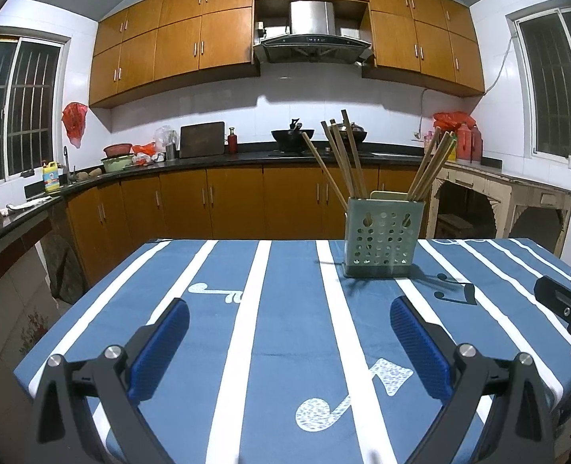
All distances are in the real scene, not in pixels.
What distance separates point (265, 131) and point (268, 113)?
15.9cm

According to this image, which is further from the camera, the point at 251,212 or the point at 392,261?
the point at 251,212

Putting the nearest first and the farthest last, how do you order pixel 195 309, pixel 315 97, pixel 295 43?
pixel 195 309 → pixel 295 43 → pixel 315 97

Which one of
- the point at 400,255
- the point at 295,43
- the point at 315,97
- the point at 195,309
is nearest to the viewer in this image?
the point at 195,309

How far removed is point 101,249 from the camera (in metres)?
1.369

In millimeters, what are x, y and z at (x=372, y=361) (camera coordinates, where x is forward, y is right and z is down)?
(241, 100, 150)

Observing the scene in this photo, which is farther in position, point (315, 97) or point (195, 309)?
point (315, 97)

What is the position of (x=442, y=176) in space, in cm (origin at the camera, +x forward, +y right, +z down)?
(130.4, 100.7, -35.9)

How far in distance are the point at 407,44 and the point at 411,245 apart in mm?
1908

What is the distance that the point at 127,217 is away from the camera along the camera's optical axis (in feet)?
5.498

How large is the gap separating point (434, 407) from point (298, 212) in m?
1.499

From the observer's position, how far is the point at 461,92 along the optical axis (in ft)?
5.187

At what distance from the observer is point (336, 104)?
187.3 centimetres

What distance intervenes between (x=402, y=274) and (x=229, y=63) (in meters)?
1.795

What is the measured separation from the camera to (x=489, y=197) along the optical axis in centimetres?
86.3

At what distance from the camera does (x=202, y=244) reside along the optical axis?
56.4 cm

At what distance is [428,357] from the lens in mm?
72

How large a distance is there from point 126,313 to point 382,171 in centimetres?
158.7

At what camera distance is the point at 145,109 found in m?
1.909

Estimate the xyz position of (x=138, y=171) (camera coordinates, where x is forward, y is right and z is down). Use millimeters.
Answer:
(1548, -1104, -454)

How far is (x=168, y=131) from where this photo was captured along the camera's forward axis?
1928 mm

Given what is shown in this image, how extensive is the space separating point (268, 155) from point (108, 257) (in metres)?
1.393
